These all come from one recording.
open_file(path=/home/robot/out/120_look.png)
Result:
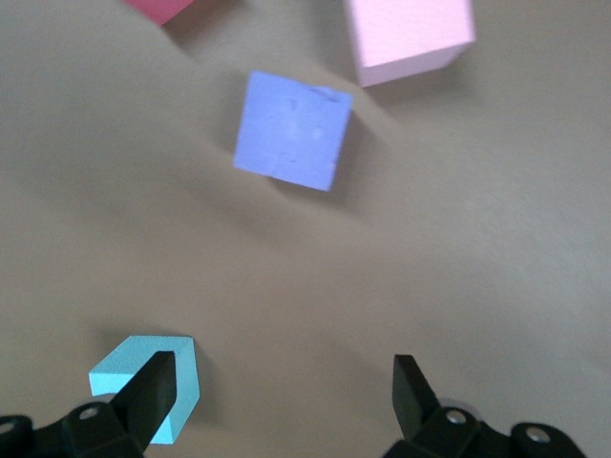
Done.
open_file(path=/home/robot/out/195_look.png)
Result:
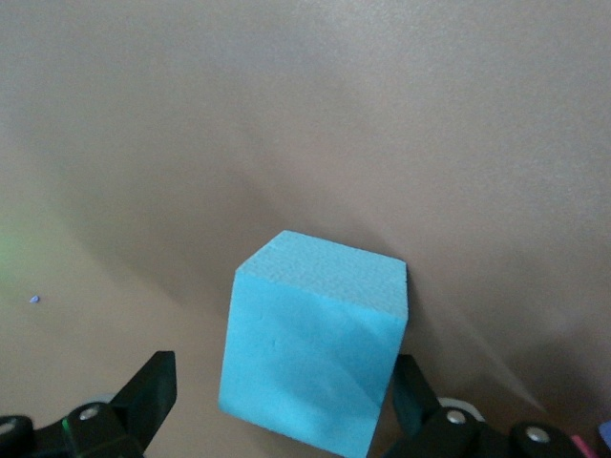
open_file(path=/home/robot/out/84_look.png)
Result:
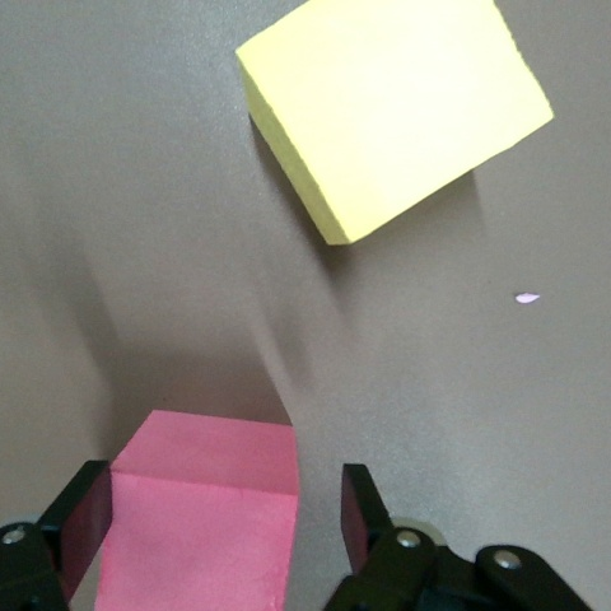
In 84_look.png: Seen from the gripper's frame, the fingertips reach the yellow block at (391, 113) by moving 5 centimeters right, 12 centimeters up and 2 centimeters back.
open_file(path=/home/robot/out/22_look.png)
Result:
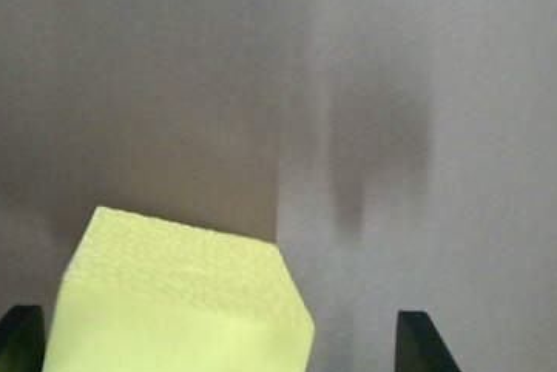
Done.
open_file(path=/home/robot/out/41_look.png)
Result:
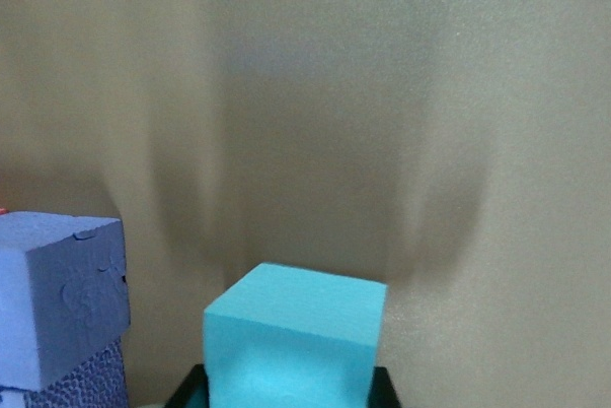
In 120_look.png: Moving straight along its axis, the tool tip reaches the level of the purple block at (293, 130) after 7 centimeters.
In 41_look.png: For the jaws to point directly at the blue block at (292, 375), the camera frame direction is up.
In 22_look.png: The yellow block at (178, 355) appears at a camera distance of 13 centimeters.
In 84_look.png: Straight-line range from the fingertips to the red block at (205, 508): 2 centimeters.
